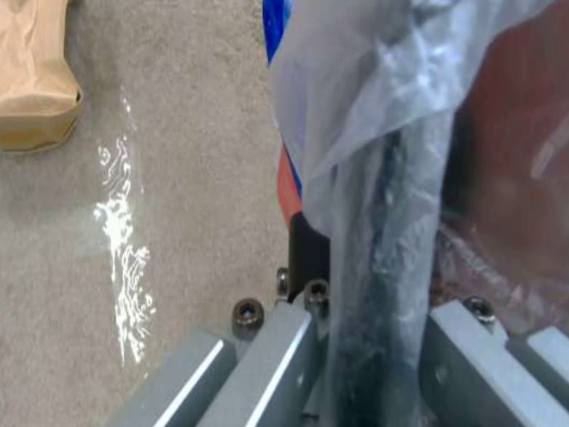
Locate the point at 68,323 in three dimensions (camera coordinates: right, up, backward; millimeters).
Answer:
(-227, -87, -387)

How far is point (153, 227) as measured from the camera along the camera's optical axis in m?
0.405

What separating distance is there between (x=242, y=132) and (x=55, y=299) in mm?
240

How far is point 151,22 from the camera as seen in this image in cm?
40.8

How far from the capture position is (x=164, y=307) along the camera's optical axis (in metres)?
0.405

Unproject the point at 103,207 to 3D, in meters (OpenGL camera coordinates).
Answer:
(-0.196, 0.005, -0.396)

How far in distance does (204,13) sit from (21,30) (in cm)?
17.7

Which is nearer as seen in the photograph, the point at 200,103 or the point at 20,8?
the point at 20,8

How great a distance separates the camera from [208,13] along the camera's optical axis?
0.419 metres

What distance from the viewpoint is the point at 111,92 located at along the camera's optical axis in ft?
1.312

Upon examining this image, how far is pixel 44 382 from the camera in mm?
382

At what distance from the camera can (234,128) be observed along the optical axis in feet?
1.386

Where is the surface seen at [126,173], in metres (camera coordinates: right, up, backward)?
(-0.174, 0.034, -0.401)

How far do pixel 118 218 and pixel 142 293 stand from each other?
2.62 inches

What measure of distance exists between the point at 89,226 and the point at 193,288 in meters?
0.120

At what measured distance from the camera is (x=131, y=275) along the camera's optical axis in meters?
0.400

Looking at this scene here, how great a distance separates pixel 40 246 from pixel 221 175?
7.70 inches

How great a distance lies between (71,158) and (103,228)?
65mm

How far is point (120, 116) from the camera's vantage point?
401mm

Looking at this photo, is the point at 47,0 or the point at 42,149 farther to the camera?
the point at 42,149

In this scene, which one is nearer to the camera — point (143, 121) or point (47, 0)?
point (47, 0)
